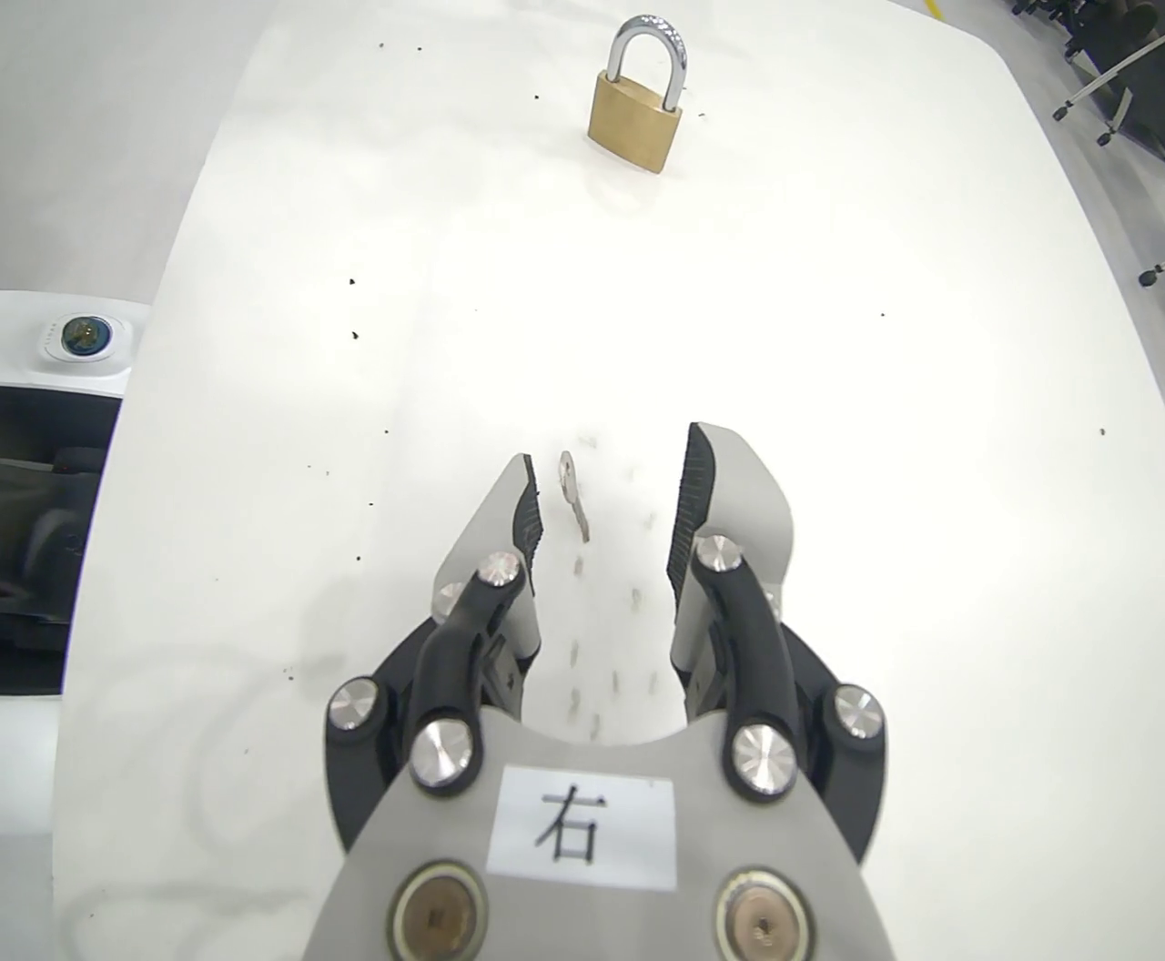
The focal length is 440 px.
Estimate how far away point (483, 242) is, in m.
0.204
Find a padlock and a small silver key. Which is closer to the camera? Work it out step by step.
Padlock: at (642, 115), depth ≈ 20.7 cm
Small silver key: at (571, 494), depth ≈ 17.2 cm
Compare the depths: 17.2 < 20.7
Answer: small silver key
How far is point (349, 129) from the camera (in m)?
0.214
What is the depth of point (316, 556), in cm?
15.3
